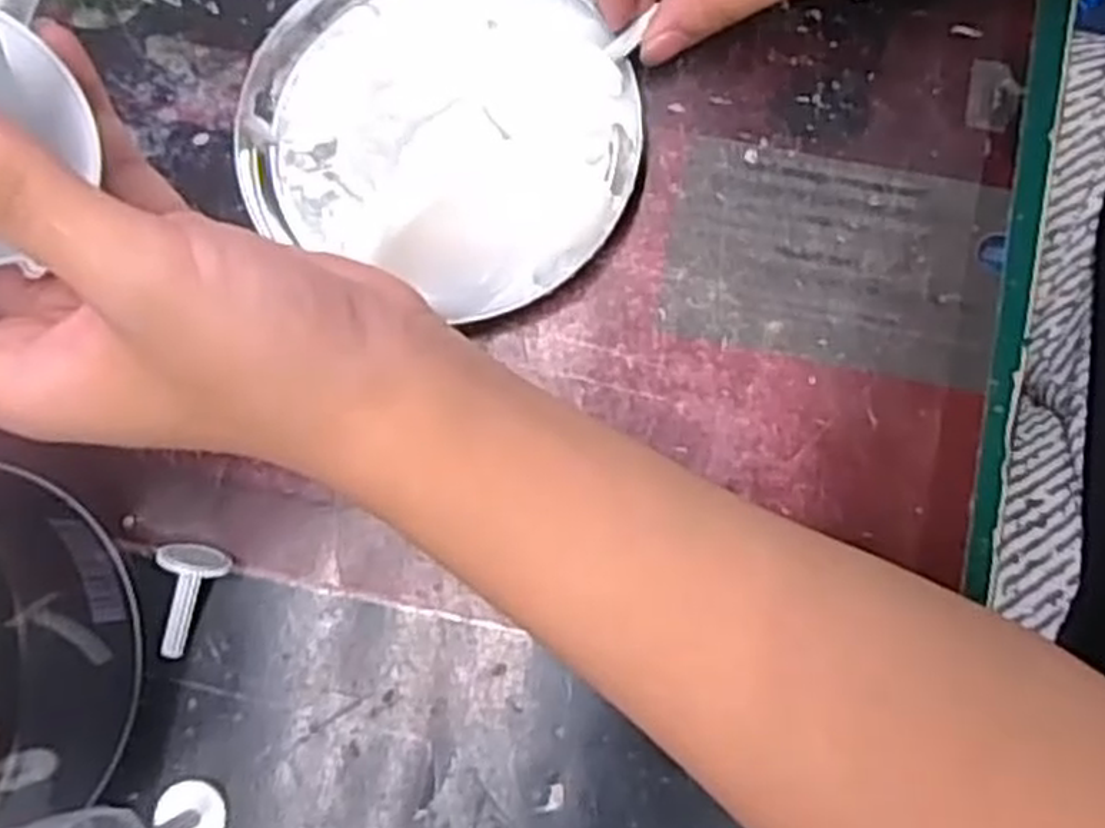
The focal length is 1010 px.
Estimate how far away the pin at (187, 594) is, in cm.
29.8
